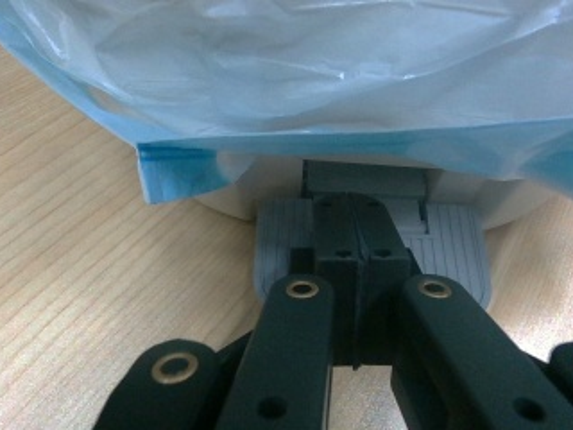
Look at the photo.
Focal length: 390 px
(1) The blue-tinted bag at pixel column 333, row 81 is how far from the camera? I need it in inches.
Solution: Approximately 2.6 in.
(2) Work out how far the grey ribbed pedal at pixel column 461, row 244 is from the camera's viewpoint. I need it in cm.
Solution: Approximately 9.3 cm.
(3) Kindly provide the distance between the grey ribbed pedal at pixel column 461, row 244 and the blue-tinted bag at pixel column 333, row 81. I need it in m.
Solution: Approximately 0.053 m.
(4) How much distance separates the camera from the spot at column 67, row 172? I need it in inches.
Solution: Approximately 5.8 in.
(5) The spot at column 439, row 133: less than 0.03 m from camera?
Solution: No.
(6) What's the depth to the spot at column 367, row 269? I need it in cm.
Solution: Approximately 7.5 cm.
